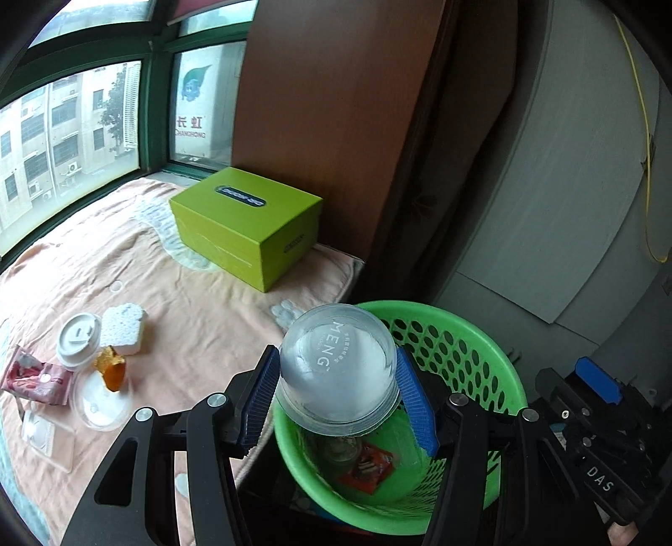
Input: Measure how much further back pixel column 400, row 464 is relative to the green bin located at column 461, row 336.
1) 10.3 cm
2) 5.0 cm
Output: 2) 5.0 cm
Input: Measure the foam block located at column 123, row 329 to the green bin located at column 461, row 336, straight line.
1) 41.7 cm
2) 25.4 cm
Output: 1) 41.7 cm
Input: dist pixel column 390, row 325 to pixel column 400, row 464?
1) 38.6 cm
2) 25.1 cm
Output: 2) 25.1 cm
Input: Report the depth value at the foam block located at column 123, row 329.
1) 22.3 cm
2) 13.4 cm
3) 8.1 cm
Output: 1) 22.3 cm
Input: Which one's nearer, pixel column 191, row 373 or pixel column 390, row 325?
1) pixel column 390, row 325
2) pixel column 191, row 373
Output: 2) pixel column 191, row 373
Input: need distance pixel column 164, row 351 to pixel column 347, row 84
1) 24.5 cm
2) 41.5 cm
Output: 2) 41.5 cm
